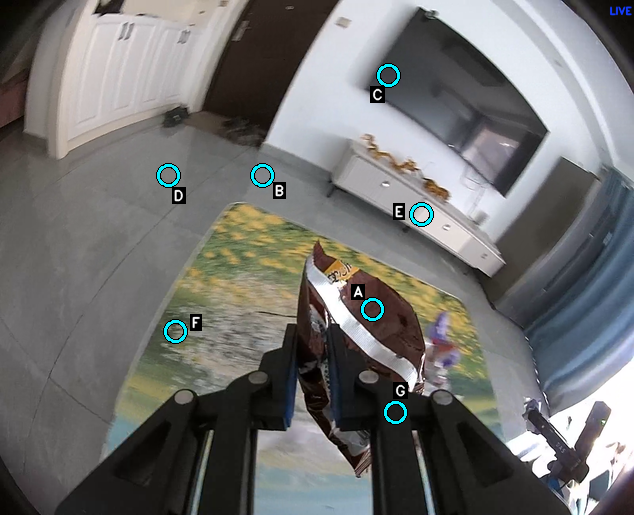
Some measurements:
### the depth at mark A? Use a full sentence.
Mark A is at a depth of 13.9 centimeters.

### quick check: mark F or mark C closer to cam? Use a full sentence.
Of the two, mark F and mark C, the one nearest the camera is mark F.

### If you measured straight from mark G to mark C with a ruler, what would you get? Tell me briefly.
Straight-line distance, mark G to mark C: 186.1 centimeters.

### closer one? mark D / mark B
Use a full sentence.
For mark D versus mark B, closer to the camera is mark D.

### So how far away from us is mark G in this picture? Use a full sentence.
The photo places mark G at a depth of 5.9 centimeters.

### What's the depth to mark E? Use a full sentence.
From where the picture was taken, mark E is about 167.9 centimeters away.

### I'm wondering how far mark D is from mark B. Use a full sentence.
Mark B and mark D are 62.6 centimeters apart.

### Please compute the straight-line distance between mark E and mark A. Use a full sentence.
Between mark E and mark A, the distance is 177.4 centimeters.

